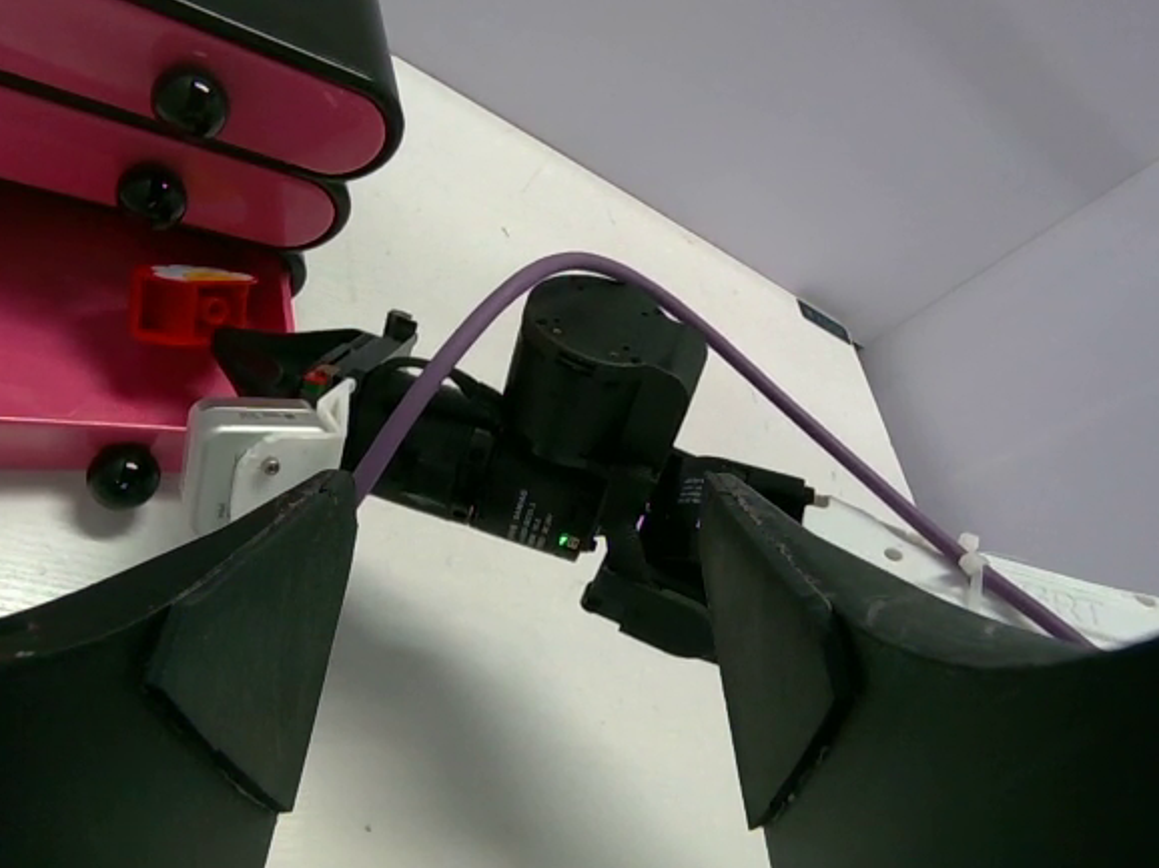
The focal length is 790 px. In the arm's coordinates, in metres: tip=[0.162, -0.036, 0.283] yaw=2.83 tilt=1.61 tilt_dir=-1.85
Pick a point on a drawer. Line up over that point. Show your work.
Drawer: pixel (39, 27)
Spot straight below the gripper: (106, 803)
Gap right in the picture ≈ -0.147 m
Gap up in the picture ≈ 0.211 m
Picture right, in the arm's axes = (cos(yaw), sin(yaw)) = (cos(2.83), sin(2.83)) = (-0.952, 0.307)
Picture up, in the arm's axes = (-sin(yaw), cos(yaw)) = (-0.307, -0.952)
Move = gap right * picture right + gap up * picture up = -0.147 * (-0.952, 0.307) + 0.211 * (-0.307, -0.952) = (0.075, -0.246) m
Target = tip + move = (0.162, -0.036) + (0.075, -0.246) = (0.237, -0.282) m
Distance to move = sqrt(0.075^2 + (-0.246)^2) = 0.257 m
Lined up to begin with (within 0.02 m)? 0.257 >= 0.02, so no
